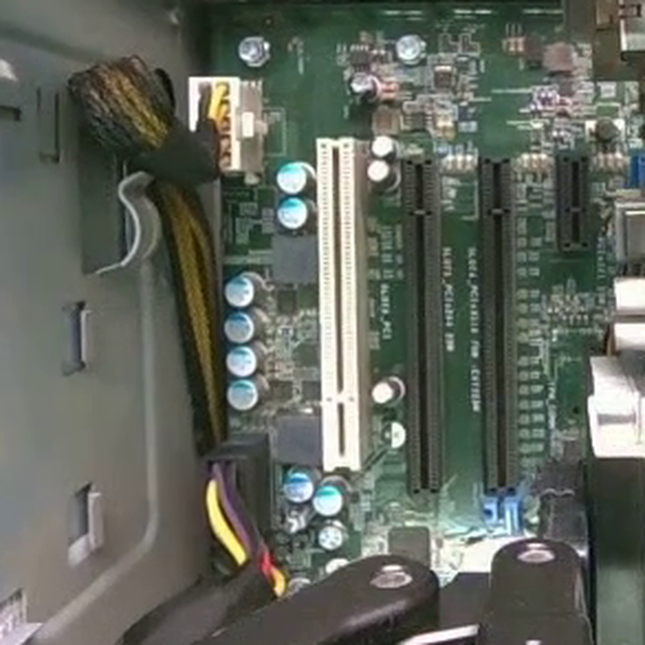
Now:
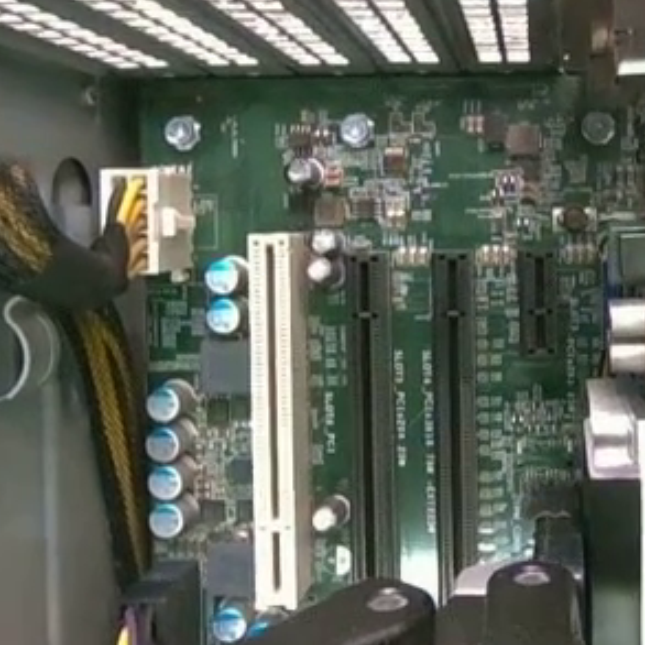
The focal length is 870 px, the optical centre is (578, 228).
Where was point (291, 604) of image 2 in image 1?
[354, 468]
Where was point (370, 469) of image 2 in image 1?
[423, 351]
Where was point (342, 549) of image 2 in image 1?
[396, 425]
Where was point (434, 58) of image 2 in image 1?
out of view
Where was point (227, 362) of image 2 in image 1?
[296, 255]
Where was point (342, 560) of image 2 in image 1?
[396, 434]
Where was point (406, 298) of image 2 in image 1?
[454, 200]
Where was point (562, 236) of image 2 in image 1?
[594, 145]
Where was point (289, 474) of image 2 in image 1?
[353, 351]
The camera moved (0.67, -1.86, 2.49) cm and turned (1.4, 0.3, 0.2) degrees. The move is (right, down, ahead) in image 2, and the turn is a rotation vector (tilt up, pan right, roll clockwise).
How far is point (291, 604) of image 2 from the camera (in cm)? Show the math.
Match in image 1: (354, 468)
Lens distortion: small
Without the rotation = (354, 468) rotated by (-1.4, -0.3, -0.2) degrees = (348, 492)
Disparity in y = 492 - 604 = -112 px
Pixels from centre = 492 - 228 = 264 px
Depth = (focal length * move down - pixels from centre * move ahead) / disparity = (870 * (-1.86) - 264 * 2.49) / (-112) = (-1618.2 - 657.36) / (-112) = -2275.56 / (-112) = 20.3 cm
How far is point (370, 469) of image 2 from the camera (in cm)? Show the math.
Match in image 1: (423, 351)
Lens distortion: small
Without the rotation = (423, 351) rotated by (-1.4, -0.3, -0.2) degrees = (418, 373)
Disparity in y = 373 - 469 = -96 px
Pixels from centre = 373 - 228 = 145 px
Depth = (focal length * move down - pixels from centre * move ahead) / disparity = (870 * (-1.86) - 145 * 2.49) / (-96) = (-1618.2 - 361.05) / (-96) = -1979.25 / (-96) = 20.6 cm
